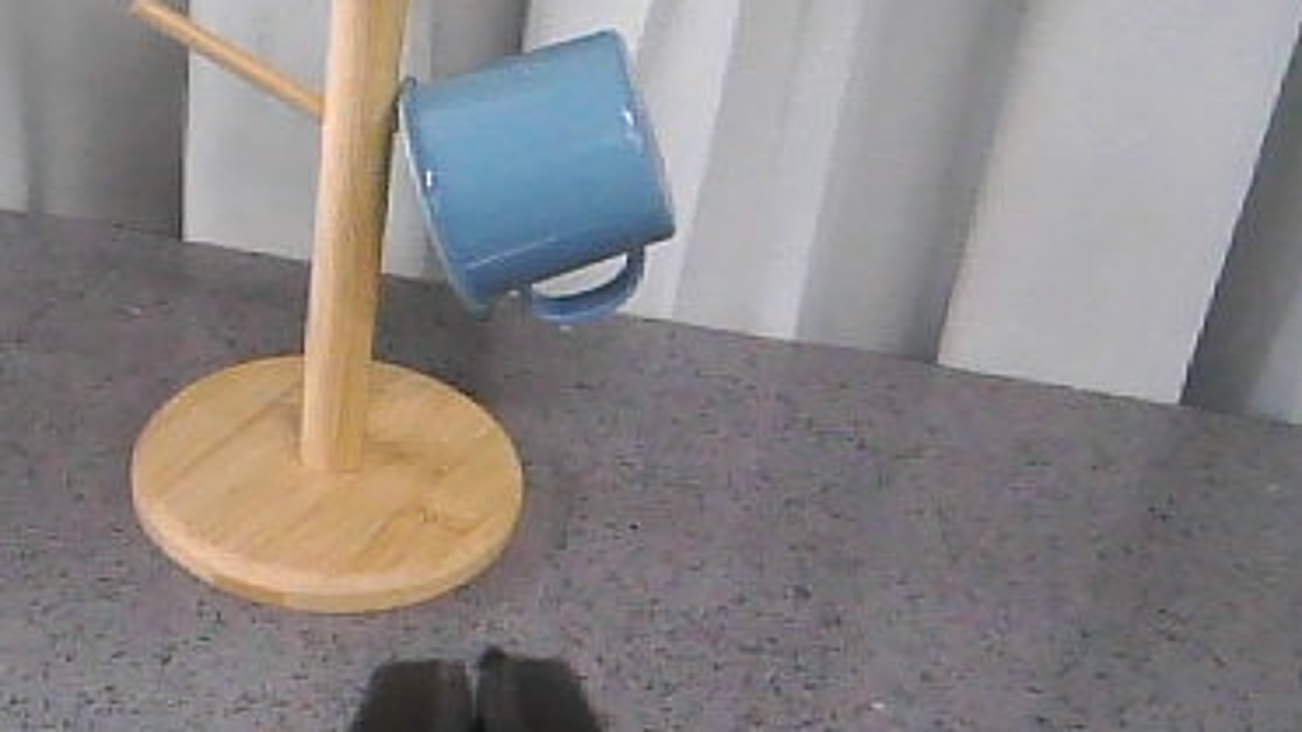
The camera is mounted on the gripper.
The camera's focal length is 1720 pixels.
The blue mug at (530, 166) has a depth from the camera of 49.1 cm.
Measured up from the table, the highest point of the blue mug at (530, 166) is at 16.3 cm.
